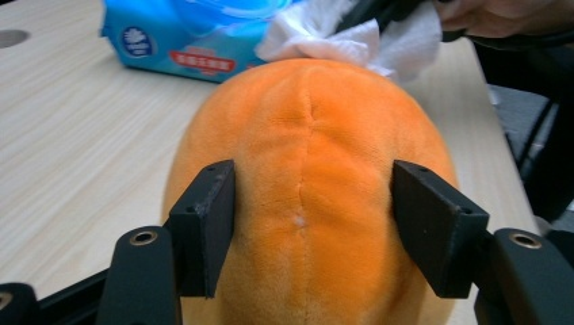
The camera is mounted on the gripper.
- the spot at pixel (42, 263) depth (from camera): 154 mm
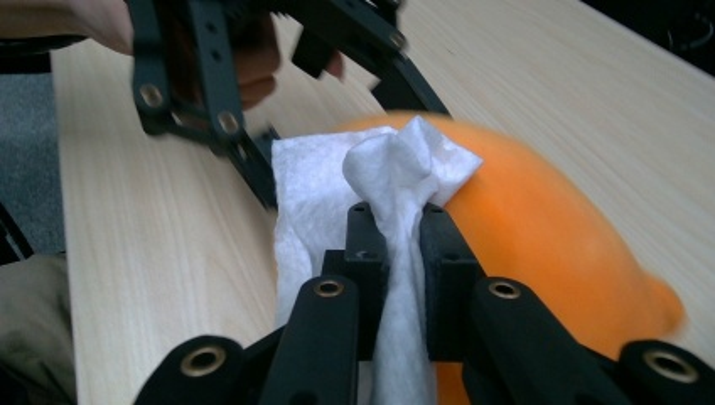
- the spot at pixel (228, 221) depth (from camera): 223 mm
